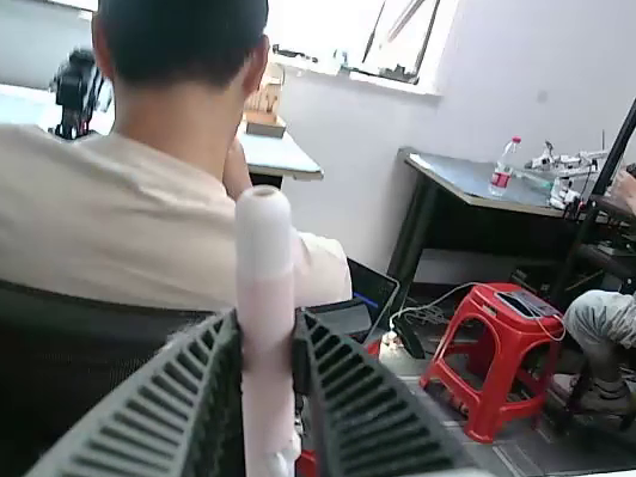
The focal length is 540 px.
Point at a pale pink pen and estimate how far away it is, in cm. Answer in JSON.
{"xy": [273, 332], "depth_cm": 12.6}
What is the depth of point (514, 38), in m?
2.26
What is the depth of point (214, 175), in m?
0.54
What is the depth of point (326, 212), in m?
2.46
